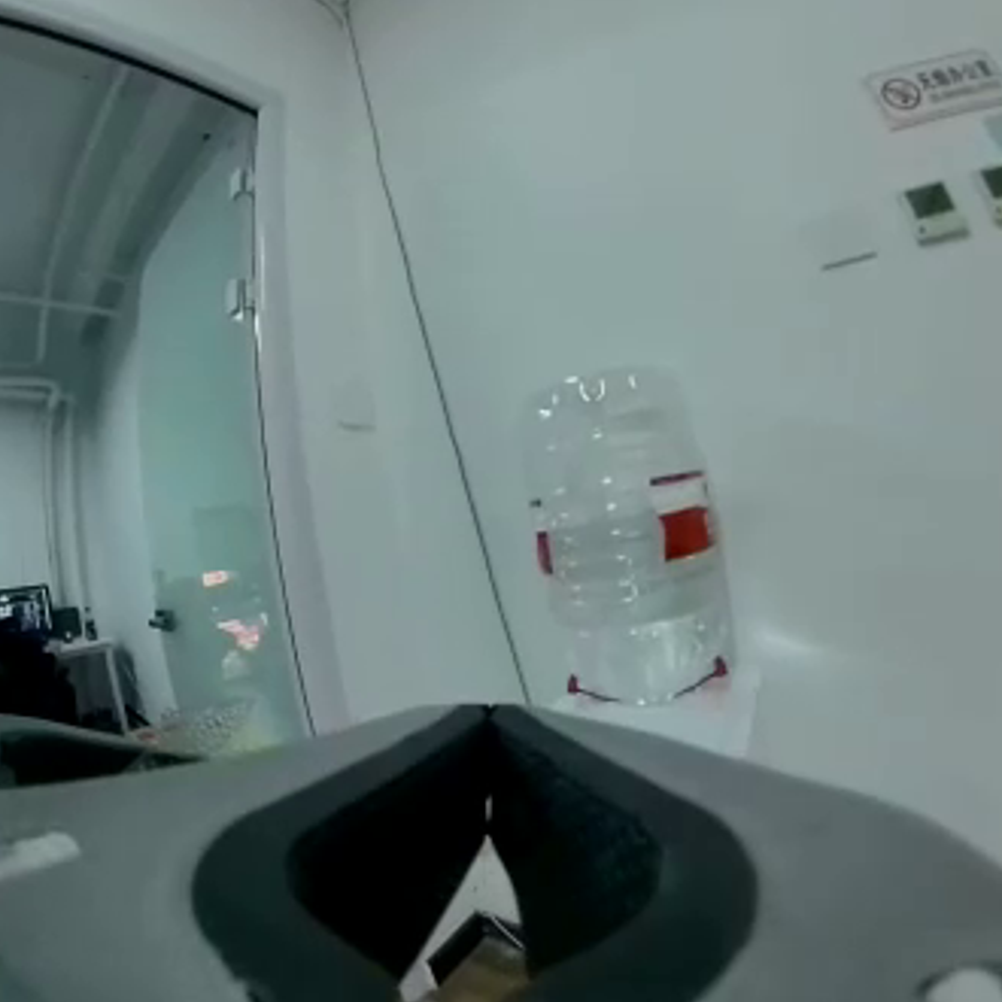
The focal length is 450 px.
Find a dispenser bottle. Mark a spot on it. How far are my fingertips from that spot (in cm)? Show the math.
Where the fingertips would meet: at (465, 687), depth ≈ 10.7 cm
Dispenser bottle: at (633, 532), depth ≈ 53.7 cm
Ahead = object depth - fingertip depth = 53.7 - 10.7 = 43.0 cm
Right of the fingertips ≈ 17.6 cm
Down from the fingertips ≈ 2.0 cm
Total distance = √(ahead² + right² + down²) = √(43.0² + 17.6² + 2.0²) = 46.5 cm
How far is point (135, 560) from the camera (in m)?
2.37
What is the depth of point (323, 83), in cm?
116.2
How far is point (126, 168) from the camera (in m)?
1.89
